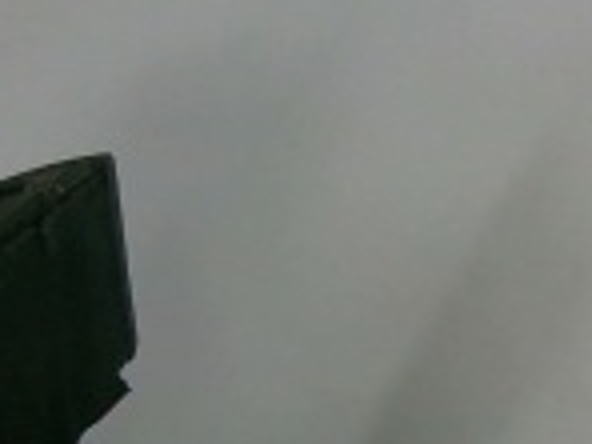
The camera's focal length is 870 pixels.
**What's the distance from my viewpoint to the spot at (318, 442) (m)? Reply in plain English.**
Around 0.211 metres.

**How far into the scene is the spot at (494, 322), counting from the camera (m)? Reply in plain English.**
Depth: 0.219 metres.

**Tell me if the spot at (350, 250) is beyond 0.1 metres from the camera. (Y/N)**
Y

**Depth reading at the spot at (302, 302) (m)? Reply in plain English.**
About 0.223 metres.

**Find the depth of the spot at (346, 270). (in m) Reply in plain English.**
I'd estimate 0.226 metres.

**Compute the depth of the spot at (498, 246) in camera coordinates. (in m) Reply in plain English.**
0.226 metres.

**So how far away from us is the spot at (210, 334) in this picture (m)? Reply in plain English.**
Its depth is about 0.222 metres.

